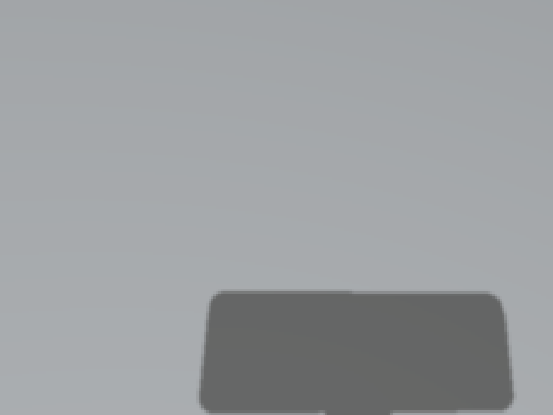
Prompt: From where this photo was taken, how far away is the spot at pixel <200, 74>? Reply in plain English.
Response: The z-distance from the camera to the spot at pixel <200, 74> is 24.4 cm.

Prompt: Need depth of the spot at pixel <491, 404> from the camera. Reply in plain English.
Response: The distance from the camera to the spot at pixel <491, 404> is 18.6 cm.

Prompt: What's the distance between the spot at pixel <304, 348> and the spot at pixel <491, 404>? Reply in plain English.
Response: As the crow flies, the spot at pixel <304, 348> to the spot at pixel <491, 404> is 4.5 cm.

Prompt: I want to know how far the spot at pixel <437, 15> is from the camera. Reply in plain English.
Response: The range from the camera to the spot at pixel <437, 15> is 26.3 cm.

